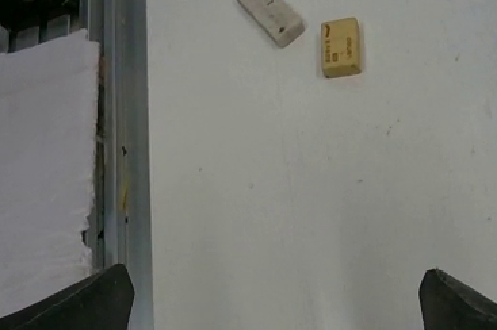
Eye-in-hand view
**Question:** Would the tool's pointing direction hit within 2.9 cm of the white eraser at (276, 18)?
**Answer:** no

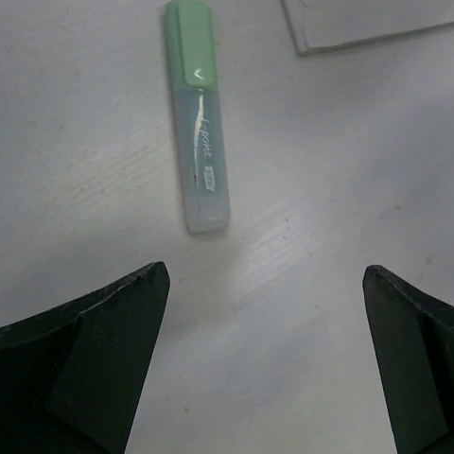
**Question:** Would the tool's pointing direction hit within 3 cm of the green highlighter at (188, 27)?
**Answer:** no

